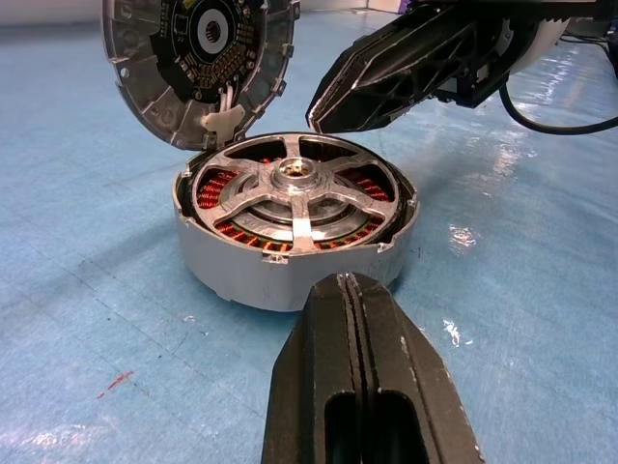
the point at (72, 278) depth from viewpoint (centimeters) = 14
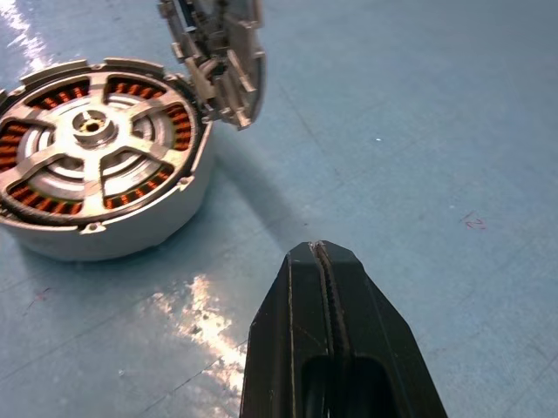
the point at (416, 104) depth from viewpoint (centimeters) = 21
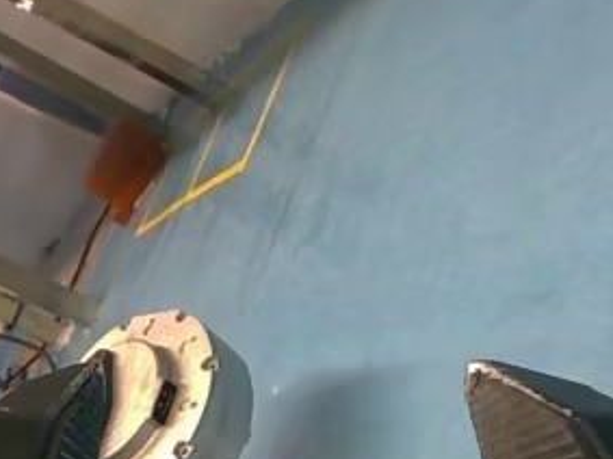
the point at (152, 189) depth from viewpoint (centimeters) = 98
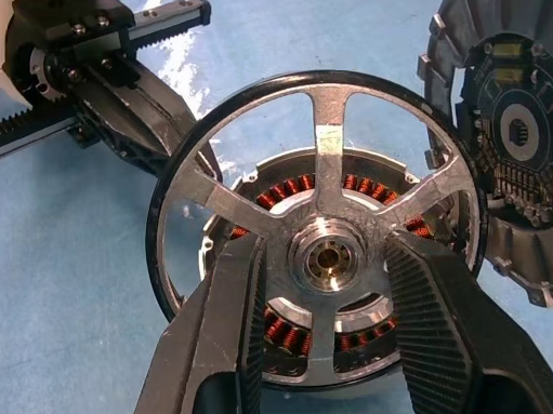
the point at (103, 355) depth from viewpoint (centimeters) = 16
